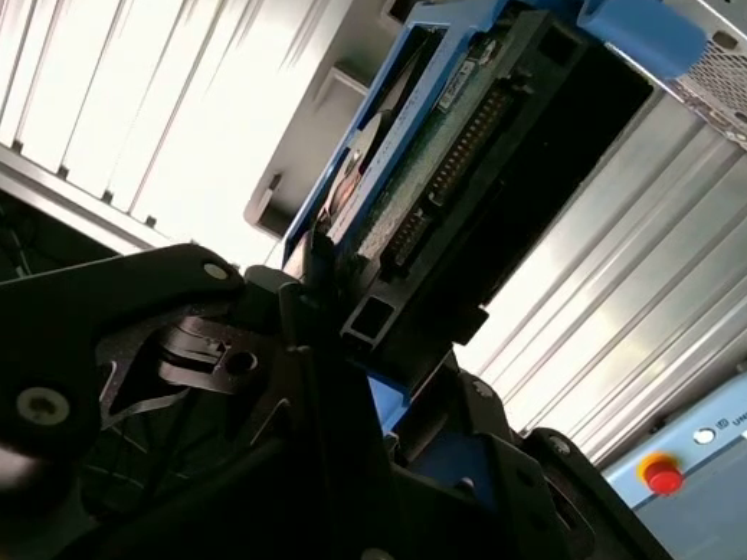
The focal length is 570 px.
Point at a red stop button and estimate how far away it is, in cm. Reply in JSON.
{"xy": [662, 475], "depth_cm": 50.0}
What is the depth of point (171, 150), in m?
0.45
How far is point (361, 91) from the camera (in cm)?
37.6
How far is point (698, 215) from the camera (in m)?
0.44
